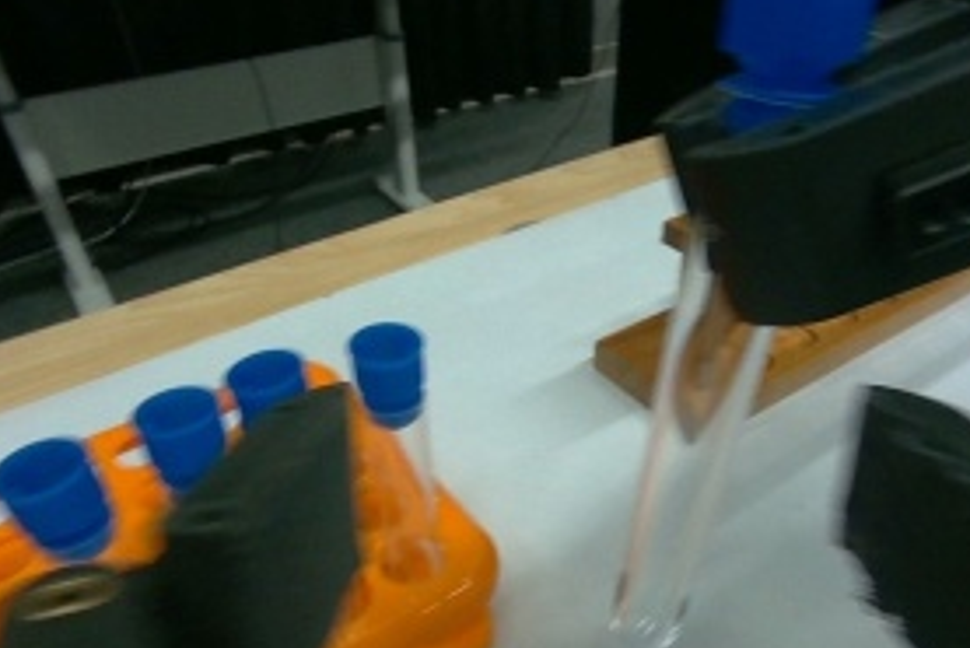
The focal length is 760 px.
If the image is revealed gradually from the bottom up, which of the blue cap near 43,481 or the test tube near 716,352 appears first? the blue cap
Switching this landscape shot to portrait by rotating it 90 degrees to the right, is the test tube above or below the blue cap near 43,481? below
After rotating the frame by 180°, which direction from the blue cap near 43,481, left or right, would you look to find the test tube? left
